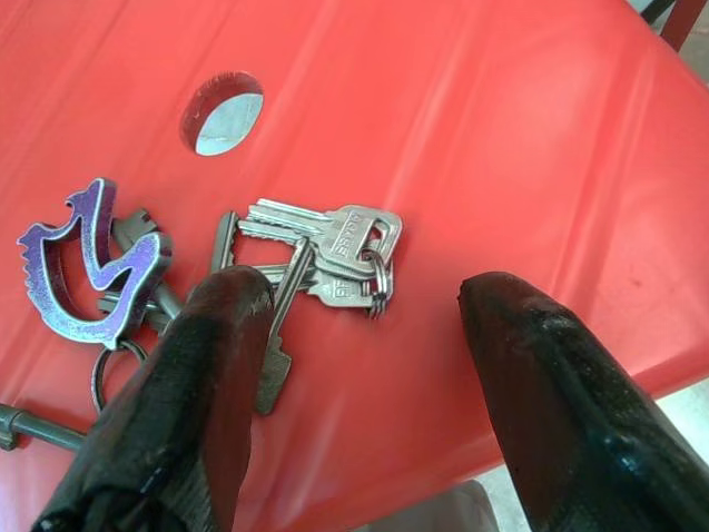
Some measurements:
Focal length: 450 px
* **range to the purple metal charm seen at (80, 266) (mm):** 138
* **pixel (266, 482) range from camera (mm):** 105
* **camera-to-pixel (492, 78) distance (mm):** 127
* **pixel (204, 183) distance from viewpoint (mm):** 141
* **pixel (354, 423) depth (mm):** 105
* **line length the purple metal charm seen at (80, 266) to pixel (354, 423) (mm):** 99
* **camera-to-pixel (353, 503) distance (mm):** 100
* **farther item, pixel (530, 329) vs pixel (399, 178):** pixel (399, 178)
